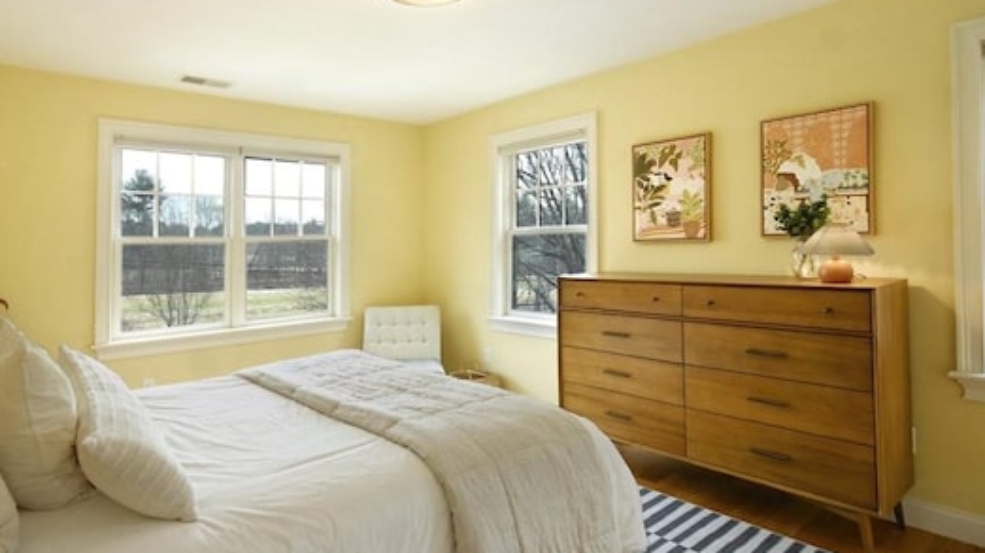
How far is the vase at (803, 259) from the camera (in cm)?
270.7
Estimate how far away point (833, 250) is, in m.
2.461
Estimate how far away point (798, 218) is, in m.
2.701
